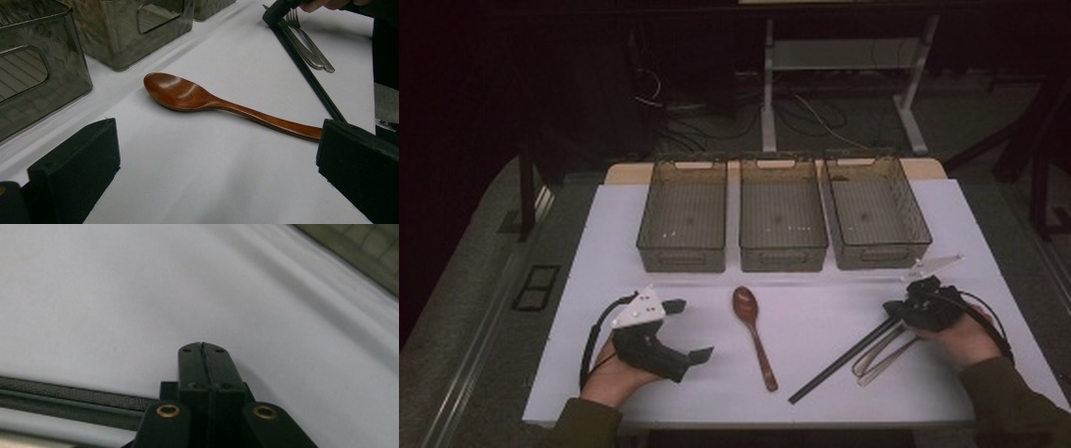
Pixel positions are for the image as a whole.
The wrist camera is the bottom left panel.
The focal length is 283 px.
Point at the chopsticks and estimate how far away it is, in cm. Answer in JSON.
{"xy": [27, 395], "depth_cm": 11.3}
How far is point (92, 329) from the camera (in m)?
0.121
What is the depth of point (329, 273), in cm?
12.6
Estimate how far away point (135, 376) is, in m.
0.114
